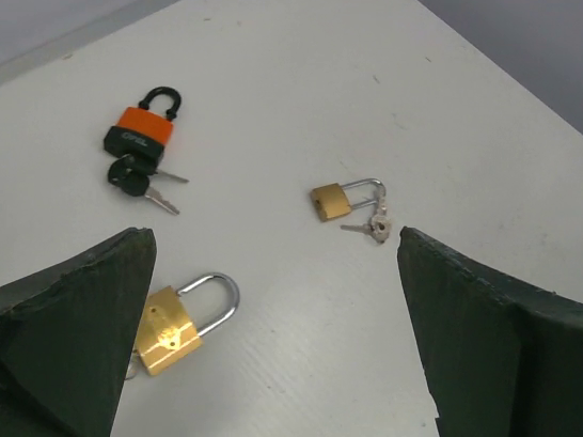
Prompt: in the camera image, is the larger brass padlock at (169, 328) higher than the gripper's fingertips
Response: No.

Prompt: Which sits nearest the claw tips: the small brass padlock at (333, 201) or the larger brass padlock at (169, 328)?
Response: The larger brass padlock.

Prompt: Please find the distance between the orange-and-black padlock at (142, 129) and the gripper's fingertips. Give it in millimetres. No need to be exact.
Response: About 226 millimeters.

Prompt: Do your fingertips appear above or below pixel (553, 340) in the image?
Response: Above.

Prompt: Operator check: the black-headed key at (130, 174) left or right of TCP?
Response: Left.

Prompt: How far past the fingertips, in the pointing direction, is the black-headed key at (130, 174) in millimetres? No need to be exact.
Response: About 127 millimeters.

